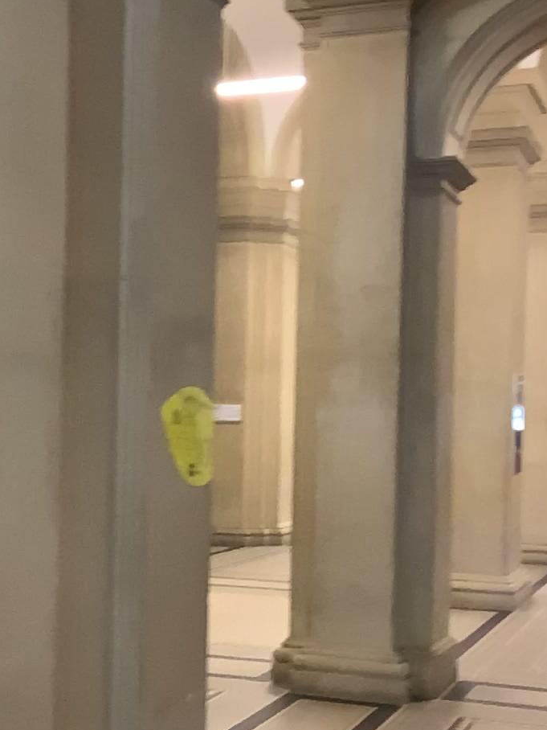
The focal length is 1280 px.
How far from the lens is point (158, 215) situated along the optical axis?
12.9ft

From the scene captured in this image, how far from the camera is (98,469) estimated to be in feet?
12.2

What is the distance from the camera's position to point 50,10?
332cm

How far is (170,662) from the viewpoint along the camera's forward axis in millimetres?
3988

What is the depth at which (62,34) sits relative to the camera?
11.4ft

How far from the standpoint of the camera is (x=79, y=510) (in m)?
3.68

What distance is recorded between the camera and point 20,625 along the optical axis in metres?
3.17
